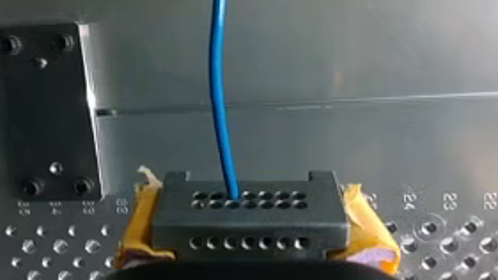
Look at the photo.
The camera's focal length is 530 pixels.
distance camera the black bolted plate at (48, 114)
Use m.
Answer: approx. 0.296 m
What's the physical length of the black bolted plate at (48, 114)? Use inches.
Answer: approx. 3.9 in
